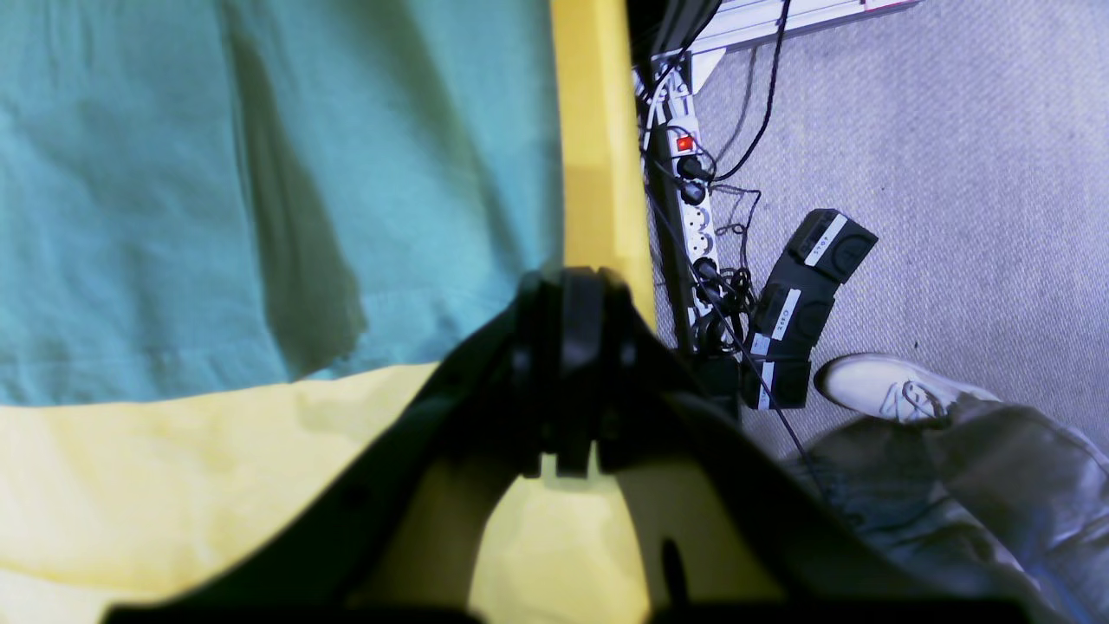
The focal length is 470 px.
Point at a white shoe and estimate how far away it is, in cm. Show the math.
Pixel: (892, 390)
Edge pixels: (897, 421), (914, 364)
Size in the image = √((914 - 897)² + (421 - 364)²) = 59 px
Physical size ≈ 11.2 cm
Depth = focal length × physical size / size in the image = 470 × 11.2 / 59 = 89.2 cm
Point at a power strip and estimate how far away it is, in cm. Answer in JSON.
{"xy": [696, 220], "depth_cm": 83.9}
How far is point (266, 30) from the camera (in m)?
0.14
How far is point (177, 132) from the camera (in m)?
0.14
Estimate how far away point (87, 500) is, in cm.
17.4
